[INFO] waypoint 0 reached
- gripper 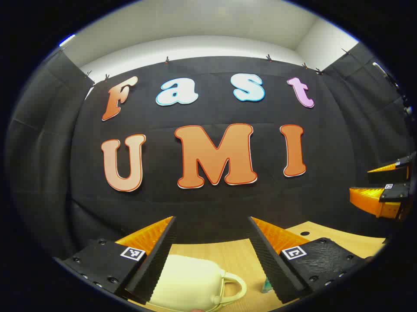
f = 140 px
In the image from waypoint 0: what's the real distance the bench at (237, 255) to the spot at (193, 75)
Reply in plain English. About 117.5 cm.
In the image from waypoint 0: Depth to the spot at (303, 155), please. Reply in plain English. It's about 69.3 cm away.
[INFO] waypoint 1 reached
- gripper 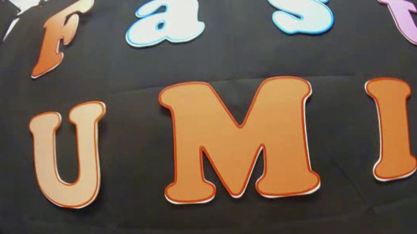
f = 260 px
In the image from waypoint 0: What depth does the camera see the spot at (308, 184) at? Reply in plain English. 68.3 cm or so.
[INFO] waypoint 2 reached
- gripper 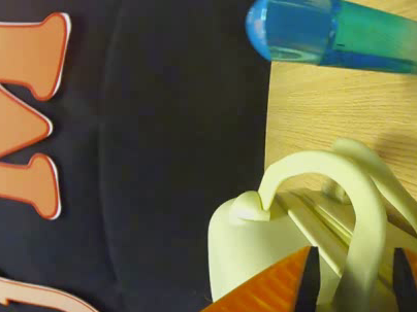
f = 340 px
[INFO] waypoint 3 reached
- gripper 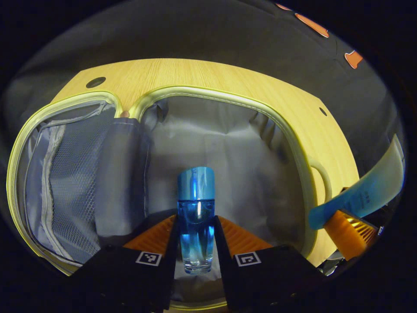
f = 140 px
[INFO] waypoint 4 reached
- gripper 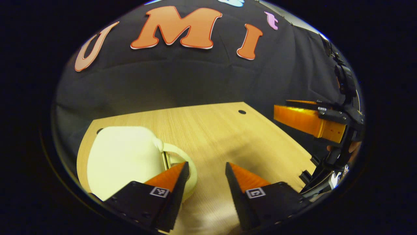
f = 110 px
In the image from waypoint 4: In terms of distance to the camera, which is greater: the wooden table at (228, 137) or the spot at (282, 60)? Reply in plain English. I'd go with the spot at (282, 60).
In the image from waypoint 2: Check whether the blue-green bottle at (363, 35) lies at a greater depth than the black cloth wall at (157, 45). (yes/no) no
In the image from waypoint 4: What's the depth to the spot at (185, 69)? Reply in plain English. 47.1 cm from the camera.
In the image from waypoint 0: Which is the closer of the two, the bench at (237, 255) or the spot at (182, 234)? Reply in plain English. the bench at (237, 255)
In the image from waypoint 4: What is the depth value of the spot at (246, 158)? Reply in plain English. Close to 42.2 cm.
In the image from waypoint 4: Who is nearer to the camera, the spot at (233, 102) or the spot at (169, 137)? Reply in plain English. That would be the spot at (169, 137).
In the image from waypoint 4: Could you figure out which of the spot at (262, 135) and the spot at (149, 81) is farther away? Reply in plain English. Looks like the spot at (262, 135).
